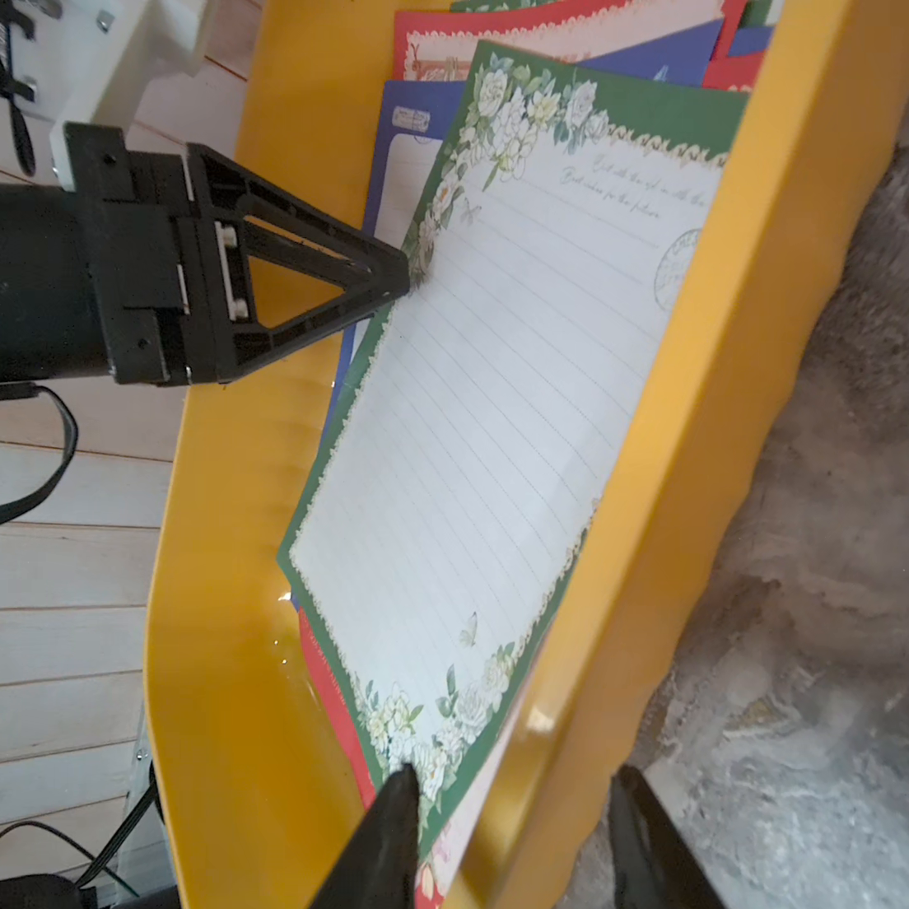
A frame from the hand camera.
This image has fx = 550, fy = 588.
**Question:** Is the stationery paper near (463, 468) right of the gripper or left of it? Answer in a sentence.
**Answer:** To center on the stationery paper near (463, 468), the arm must translate left.

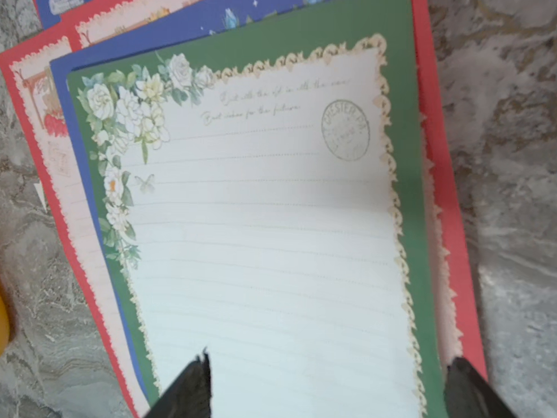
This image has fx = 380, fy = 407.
**Question:** Is the paper near (252, 132) right of the gripper or left of it? Answer in a sentence.
**Answer:** To center on the paper near (252, 132), the arm must translate left.

